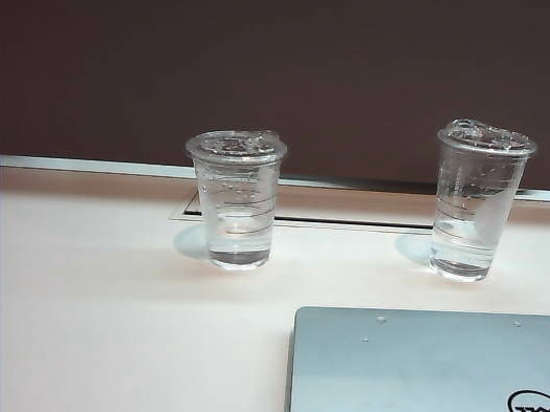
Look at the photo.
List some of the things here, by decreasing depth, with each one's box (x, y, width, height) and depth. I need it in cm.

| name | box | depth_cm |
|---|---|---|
| clear plastic cup | [430, 120, 107, 162] | 44.0 |
| clear plastic cup | [185, 131, 102, 138] | 43.3 |

